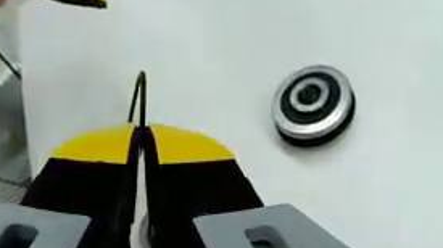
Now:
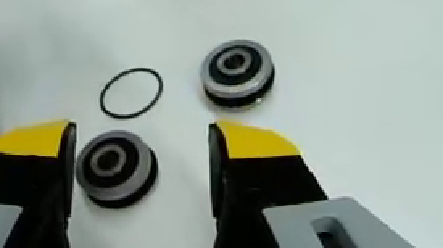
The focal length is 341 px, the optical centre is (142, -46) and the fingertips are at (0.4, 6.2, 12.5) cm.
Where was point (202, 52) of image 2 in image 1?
[270, 85]
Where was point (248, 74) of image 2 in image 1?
[327, 109]
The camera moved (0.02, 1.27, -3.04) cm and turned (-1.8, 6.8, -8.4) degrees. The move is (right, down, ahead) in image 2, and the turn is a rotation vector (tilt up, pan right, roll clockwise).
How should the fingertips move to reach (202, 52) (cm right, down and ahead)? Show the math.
Match in image 1: (270, 85)
Lens distortion: too large to triangulate
Estimated depth ~ 22.6 cm
Right of the camera ~ 4.1 cm
Down from the camera ~ 6.7 cm
From the fingertips = (right, down, depth) - fingertips = (4.1, 6.7, 22.6) - (0.4, 6.2, 12.5) = (3.7, 0.5, 10.1) cm
Between the fingers? no
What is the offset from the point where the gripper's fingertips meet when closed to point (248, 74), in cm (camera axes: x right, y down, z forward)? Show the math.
Match in image 1: (327, 109)
Lens distortion: too large to triangulate
Estimated depth ~ 17.2 cm
Right of the camera ~ 5.8 cm
Down from the camera ~ 6.6 cm
From the fingertips = (right, down, depth) - fingertips = (5.8, 6.6, 17.2) - (0.4, 6.2, 12.5) = (5.4, 0.4, 4.7) cm
Between the fingers? no
